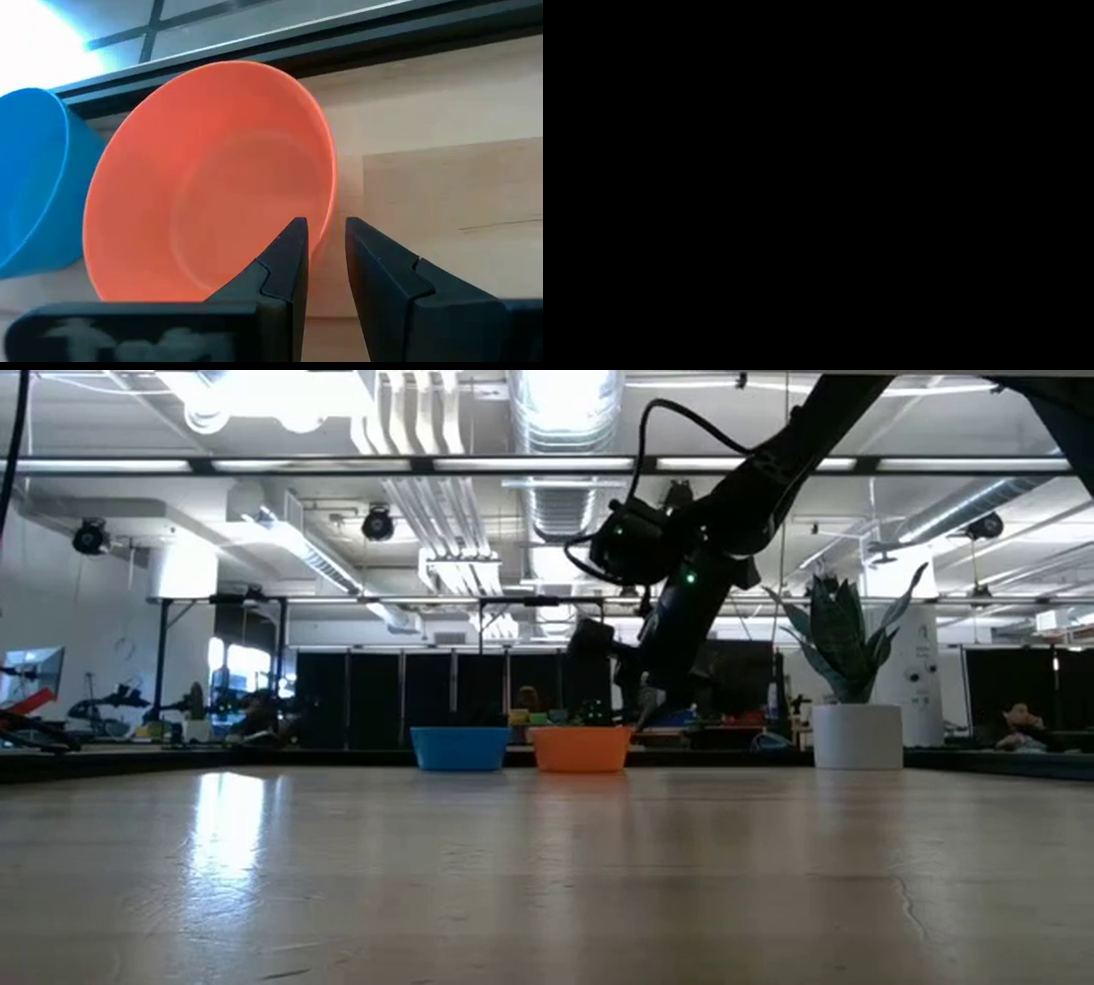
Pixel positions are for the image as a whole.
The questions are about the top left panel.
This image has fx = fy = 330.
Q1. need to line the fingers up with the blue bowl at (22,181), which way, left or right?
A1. Left.

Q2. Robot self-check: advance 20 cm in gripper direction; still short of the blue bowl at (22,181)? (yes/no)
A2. No.

